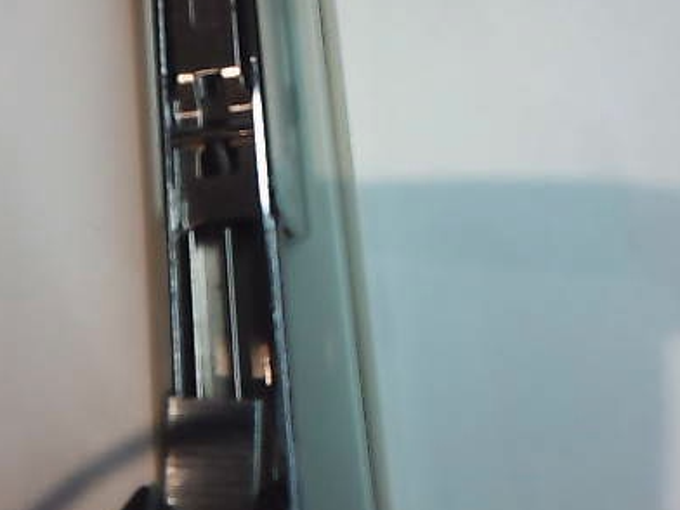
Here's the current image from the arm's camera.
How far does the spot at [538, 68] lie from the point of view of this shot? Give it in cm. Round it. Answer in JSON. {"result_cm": 14}
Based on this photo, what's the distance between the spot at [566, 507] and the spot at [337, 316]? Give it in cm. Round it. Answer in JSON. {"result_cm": 5}
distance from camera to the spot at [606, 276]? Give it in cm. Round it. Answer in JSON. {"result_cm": 14}
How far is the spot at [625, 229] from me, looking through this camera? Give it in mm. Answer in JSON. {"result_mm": 137}
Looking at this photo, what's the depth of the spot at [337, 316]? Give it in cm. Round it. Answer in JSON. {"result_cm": 14}
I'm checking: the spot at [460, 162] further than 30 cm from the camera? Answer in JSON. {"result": false}
